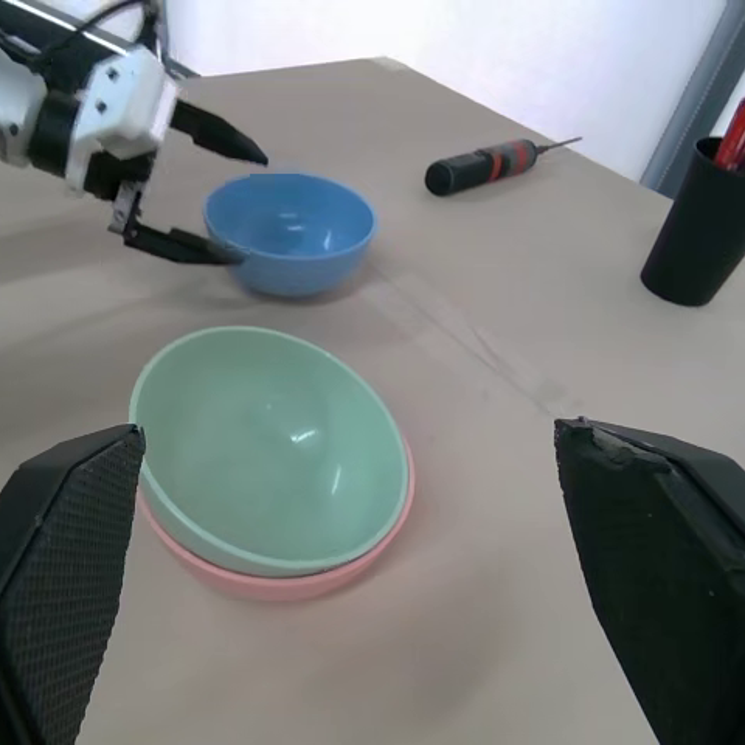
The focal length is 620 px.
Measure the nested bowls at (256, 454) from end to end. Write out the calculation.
Actual span ≈ 13.7 cm
Edge pixels: (156, 354), (369, 567)
Apparent span = √((369 - 156)² + (567 - 354)²) = 301 px
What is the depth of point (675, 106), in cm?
83.8
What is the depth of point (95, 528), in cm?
7.9
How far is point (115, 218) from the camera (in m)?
0.38
